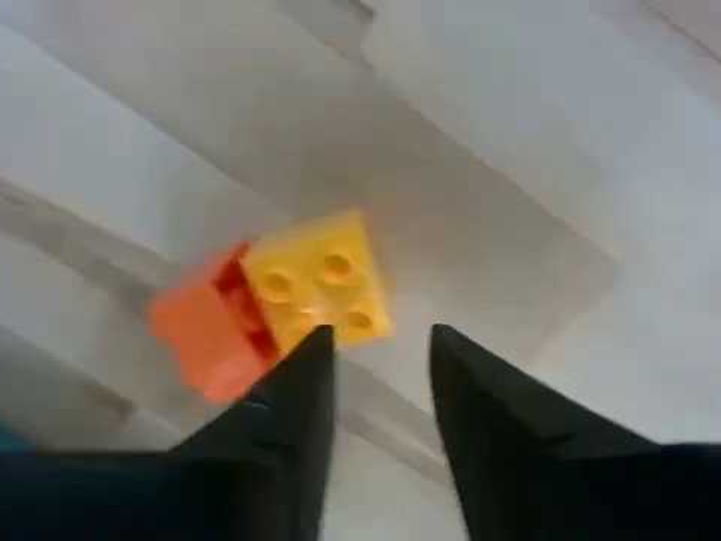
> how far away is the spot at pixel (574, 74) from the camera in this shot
12.9 cm
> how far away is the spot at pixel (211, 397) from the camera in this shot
13.1 cm
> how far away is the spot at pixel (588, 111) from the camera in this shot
13.2 cm
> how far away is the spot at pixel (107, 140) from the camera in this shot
14.0 cm
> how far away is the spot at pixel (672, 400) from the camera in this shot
16.2 cm
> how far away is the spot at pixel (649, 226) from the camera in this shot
14.2 cm
